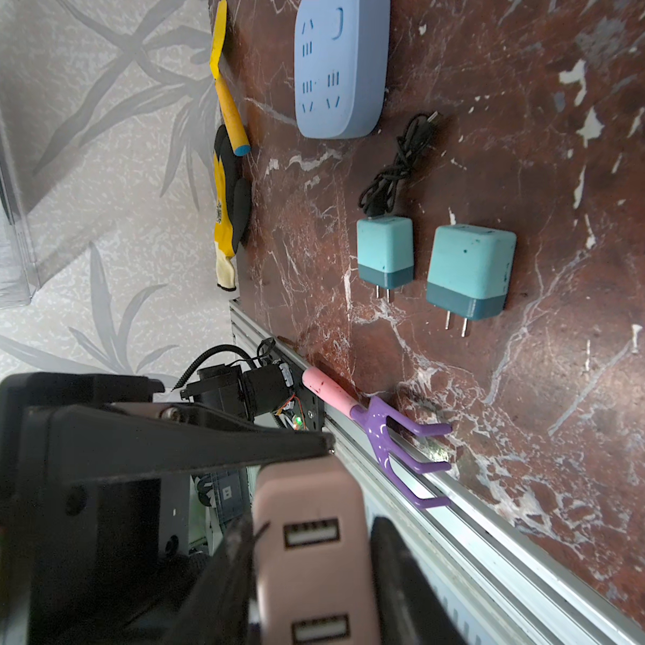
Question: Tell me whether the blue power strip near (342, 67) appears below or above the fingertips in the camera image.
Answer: above

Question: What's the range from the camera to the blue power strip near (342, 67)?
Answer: 26.1 cm

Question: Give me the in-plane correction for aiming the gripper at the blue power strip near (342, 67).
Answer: right 3.0 cm and up 12.5 cm

